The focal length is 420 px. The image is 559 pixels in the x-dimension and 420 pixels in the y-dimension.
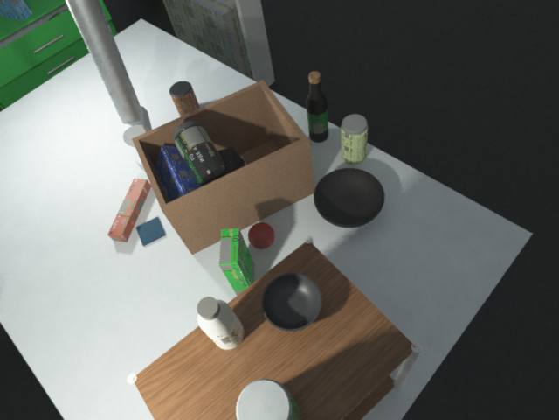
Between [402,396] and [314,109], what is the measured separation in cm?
74.6

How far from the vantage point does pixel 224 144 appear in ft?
4.028

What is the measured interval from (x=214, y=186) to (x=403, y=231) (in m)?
0.494

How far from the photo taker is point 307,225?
112.4cm

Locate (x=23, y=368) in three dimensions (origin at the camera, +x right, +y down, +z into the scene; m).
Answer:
(-1.181, 0.730, 1.925)

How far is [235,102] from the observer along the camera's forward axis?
113.1 centimetres

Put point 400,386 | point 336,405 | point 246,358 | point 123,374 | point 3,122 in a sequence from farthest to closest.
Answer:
1. point 3,122
2. point 123,374
3. point 400,386
4. point 246,358
5. point 336,405

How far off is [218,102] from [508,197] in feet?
5.340

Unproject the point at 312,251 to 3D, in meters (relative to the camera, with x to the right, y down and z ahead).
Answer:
(0.058, 0.073, 0.740)

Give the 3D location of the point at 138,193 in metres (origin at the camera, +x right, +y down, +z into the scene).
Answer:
(-0.410, -0.047, 1.216)

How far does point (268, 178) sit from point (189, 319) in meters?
0.397

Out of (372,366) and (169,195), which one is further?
(169,195)

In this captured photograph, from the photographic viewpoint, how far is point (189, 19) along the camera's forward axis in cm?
264.0

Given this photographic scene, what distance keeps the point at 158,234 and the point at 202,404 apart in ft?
2.042

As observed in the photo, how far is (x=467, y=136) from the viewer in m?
2.305

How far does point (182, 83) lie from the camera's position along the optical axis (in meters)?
1.342

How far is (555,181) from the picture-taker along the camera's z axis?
2081 mm

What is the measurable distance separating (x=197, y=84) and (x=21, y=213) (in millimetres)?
712

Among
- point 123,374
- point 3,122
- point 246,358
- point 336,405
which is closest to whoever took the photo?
point 336,405

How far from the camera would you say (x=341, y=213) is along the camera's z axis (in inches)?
44.28

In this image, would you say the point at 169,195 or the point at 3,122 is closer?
the point at 169,195

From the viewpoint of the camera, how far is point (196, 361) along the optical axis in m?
0.662
